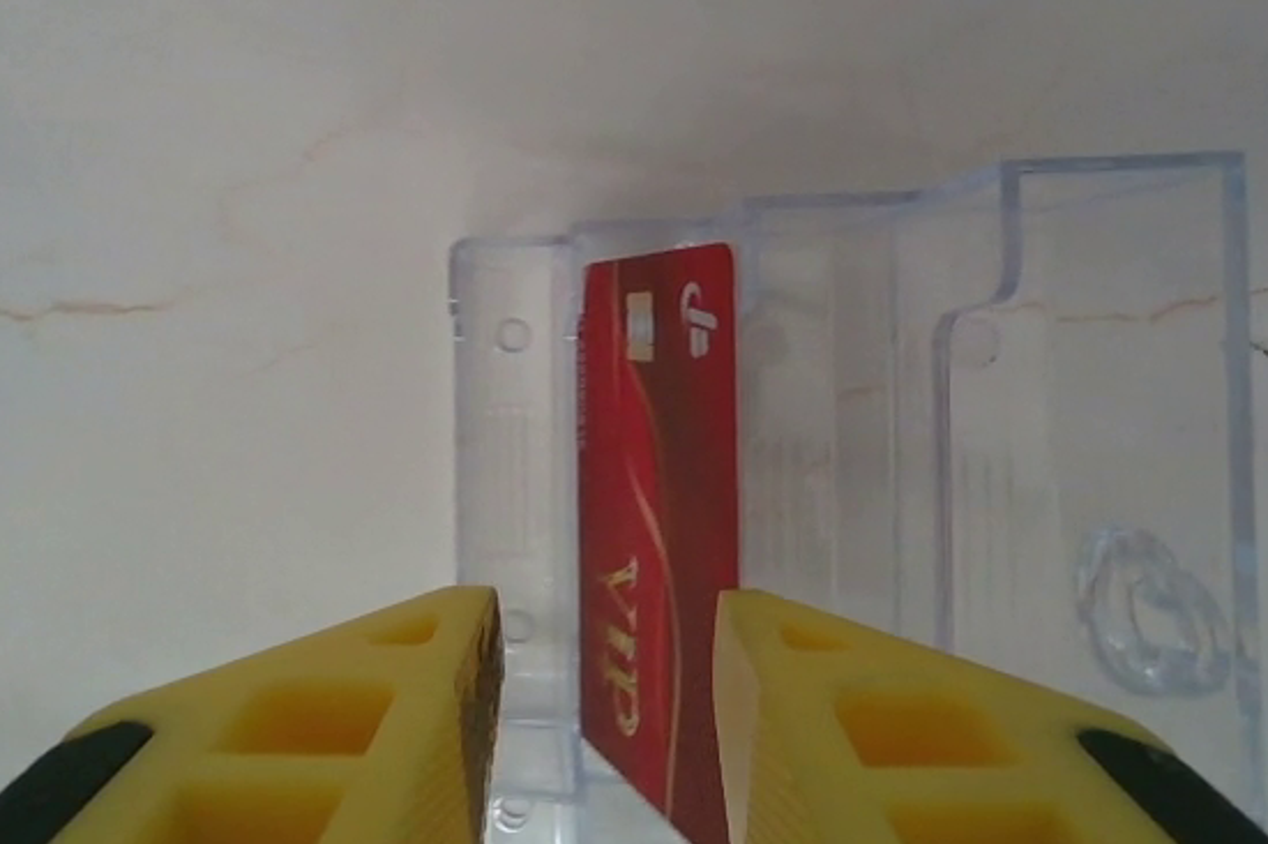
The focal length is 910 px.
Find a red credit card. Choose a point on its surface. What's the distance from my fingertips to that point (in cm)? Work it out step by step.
Where the fingertips would meet: pixel (608, 628), depth ~ 9.4 cm
Red credit card: pixel (658, 349), depth ~ 13.9 cm
Ahead = object depth - fingertip depth = 13.9 - 9.4 = 4.5 cm
Right of the fingertips ~ 0.8 cm
Down from the fingertips ~ -2.7 cm
Total distance = sqrt(ahead**2 + right**2 + down**2) = sqrt(4.5**2 + 0.8**2 + (-2.7)**2) = 5.3 cm
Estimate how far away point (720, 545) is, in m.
0.123
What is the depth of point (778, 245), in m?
0.190
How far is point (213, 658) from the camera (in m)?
0.196
